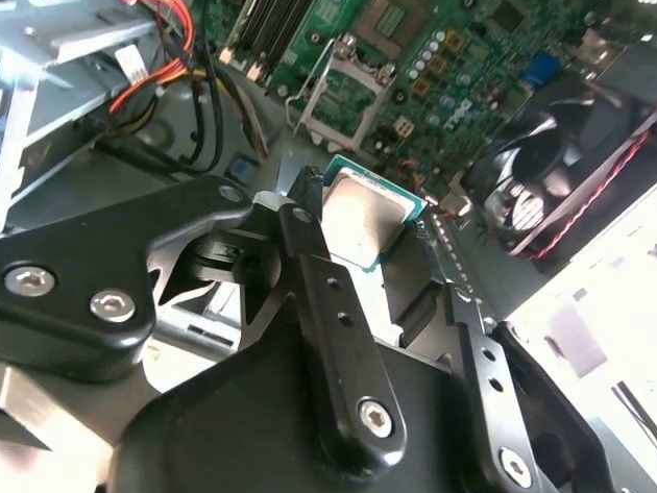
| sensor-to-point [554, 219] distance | 0.205 meters |
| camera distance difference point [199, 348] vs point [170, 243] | 0.148 meters |
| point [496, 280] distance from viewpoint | 0.255 meters |
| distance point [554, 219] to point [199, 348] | 0.201 meters |
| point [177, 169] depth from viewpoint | 0.345 meters |
